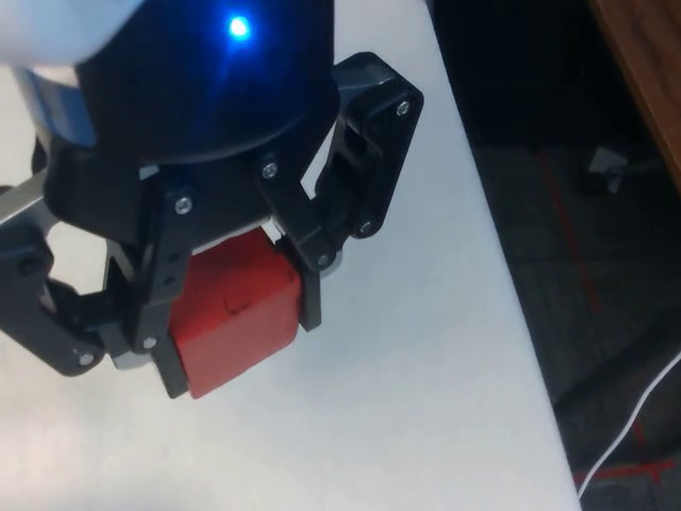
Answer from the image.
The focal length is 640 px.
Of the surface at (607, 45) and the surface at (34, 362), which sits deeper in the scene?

surface at (607, 45)

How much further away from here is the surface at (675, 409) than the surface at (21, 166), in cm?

81.1

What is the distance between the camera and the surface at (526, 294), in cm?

137.4

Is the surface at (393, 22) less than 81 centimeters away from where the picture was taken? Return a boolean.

True

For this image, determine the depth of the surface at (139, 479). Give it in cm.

34.9

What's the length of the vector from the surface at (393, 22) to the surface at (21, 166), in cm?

33.1

